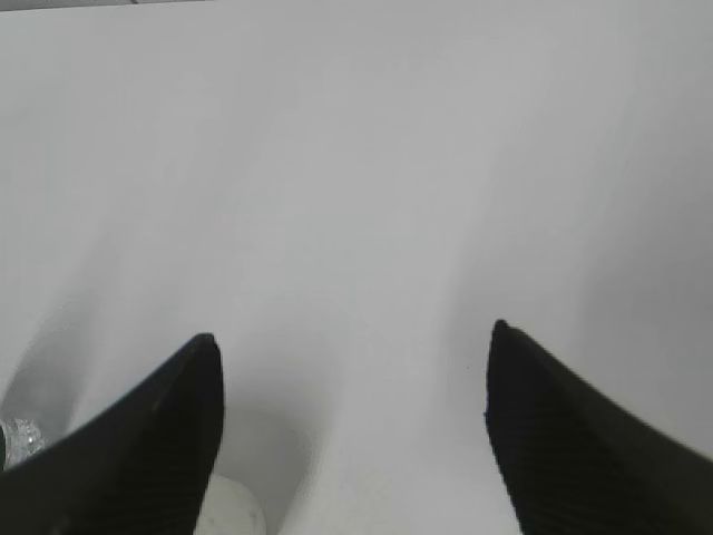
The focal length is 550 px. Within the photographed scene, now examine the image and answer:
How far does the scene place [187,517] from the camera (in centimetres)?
9.9

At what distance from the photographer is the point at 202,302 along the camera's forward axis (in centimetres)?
34.1

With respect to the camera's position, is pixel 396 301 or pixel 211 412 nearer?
pixel 211 412

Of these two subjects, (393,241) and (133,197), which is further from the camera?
(133,197)

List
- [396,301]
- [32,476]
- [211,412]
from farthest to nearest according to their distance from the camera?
[396,301], [211,412], [32,476]

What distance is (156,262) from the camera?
0.37 metres

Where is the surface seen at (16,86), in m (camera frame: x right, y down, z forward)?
(-0.318, -0.149, 0.511)

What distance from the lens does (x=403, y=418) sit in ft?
0.89

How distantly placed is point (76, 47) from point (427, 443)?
463mm

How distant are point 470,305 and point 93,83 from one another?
380 mm

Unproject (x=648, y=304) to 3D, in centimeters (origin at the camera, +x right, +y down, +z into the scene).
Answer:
(13.1, 2.6, 24.9)

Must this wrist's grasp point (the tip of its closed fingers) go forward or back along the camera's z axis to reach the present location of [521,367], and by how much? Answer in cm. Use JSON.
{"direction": "back", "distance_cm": 2.2}

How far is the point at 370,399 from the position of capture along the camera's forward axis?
28.0 cm

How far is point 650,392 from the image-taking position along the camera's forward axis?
0.775 feet

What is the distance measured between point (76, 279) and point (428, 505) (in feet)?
0.94

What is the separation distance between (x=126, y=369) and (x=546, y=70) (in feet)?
1.01

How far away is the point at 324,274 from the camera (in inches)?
12.45

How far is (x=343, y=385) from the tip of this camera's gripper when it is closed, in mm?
173

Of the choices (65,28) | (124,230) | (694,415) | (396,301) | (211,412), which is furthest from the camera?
(65,28)

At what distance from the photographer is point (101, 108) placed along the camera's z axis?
0.45 meters

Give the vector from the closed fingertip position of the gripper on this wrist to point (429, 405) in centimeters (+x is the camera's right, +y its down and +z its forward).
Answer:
(3.6, 5.2, 14.7)

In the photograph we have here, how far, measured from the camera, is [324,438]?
0.28m

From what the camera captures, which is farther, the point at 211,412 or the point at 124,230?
the point at 124,230

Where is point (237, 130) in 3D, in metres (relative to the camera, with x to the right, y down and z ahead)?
(-0.085, -0.082, 0.385)

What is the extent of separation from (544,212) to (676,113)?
0.08m

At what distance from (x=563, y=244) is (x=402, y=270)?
0.08 meters

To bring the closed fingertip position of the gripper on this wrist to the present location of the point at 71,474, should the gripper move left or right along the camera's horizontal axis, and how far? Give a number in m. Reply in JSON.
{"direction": "left", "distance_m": 0.035}
